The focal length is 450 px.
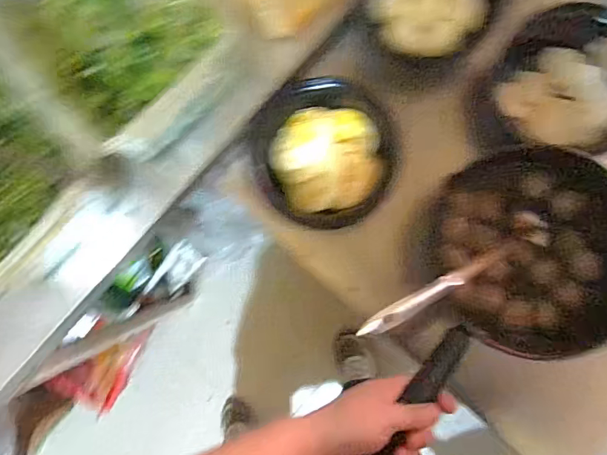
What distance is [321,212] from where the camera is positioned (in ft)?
1.78

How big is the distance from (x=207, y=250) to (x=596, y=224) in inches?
37.97

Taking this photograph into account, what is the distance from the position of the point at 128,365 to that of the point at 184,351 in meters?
0.27

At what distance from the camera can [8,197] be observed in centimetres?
51.4

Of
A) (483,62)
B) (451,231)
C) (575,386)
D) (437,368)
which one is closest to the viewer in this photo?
(437,368)

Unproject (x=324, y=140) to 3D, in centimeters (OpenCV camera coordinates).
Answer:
(2.4, -9.9, 50.4)

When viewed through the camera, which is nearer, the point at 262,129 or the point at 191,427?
the point at 262,129

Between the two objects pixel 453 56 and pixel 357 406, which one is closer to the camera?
pixel 357 406

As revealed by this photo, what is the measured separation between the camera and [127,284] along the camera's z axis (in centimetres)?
111.9

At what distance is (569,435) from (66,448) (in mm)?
1301

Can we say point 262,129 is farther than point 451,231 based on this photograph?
Yes

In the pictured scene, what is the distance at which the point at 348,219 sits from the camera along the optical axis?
569mm

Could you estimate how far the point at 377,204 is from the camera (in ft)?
1.85

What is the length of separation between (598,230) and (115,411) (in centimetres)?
135.2

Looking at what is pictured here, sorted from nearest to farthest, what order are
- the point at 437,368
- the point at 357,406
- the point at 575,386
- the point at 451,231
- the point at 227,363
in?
the point at 357,406
the point at 437,368
the point at 451,231
the point at 575,386
the point at 227,363

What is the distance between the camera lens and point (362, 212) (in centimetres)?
56.6

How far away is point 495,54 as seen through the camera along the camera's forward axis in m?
0.52

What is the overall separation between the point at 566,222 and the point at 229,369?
1069 mm

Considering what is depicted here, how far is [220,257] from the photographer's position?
4.121 ft

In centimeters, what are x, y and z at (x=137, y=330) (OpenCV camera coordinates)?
(-38.6, 23.8, 104.2)

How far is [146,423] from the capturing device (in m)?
1.33

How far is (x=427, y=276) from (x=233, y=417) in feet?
3.18

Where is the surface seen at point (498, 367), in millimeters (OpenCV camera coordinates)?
(297, 212, 699)
